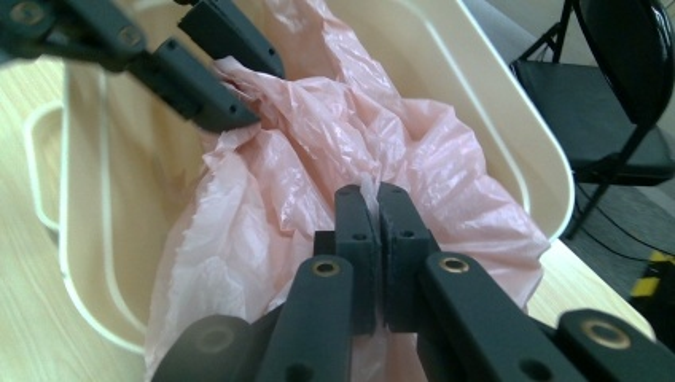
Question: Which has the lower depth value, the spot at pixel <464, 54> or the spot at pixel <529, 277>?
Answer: spot at pixel <529, 277>

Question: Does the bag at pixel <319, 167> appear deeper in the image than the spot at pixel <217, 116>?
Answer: yes

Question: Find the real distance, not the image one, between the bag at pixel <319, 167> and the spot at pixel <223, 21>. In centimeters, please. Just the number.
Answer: 6.4

